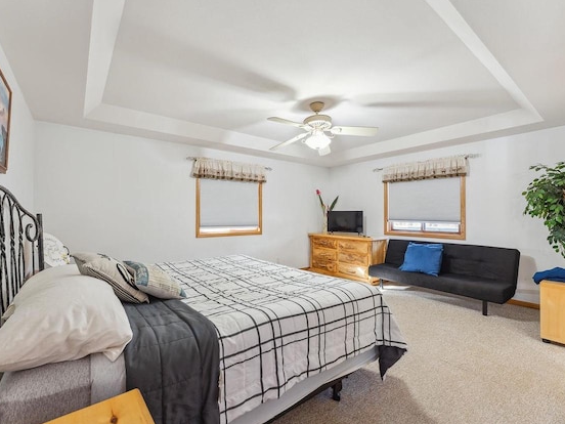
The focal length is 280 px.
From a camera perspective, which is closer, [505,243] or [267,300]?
[267,300]

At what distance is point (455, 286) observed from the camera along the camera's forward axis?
3.65 m

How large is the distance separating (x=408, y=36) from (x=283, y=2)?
96cm

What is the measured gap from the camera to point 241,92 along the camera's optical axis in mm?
2920

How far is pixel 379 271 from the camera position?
4417mm

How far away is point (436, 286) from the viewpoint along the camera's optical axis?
3813mm

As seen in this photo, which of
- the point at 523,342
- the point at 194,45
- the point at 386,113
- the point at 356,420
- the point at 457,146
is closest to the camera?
the point at 356,420

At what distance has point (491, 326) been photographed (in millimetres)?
3229

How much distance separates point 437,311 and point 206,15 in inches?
157

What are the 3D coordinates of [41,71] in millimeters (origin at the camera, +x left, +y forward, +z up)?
(1804, 1999, 1050)

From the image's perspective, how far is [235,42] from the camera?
6.85 ft

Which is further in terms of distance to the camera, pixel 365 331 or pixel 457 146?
pixel 457 146

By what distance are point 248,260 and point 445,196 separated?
11.0 feet

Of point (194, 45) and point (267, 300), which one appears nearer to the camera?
point (267, 300)

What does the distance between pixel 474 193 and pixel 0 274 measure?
5169 millimetres

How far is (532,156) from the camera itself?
3.82m

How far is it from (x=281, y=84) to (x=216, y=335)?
2345 millimetres

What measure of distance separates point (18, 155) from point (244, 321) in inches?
95.6

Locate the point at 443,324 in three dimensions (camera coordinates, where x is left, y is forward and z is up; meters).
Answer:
(-1.81, 3.26, -1.27)

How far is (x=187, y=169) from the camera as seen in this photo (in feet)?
13.7

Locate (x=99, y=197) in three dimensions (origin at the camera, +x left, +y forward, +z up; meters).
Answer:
(2.33, 3.44, 0.19)

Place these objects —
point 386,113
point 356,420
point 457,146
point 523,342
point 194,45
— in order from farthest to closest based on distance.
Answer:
point 457,146 → point 386,113 → point 523,342 → point 194,45 → point 356,420

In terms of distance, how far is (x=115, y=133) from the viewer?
355 centimetres
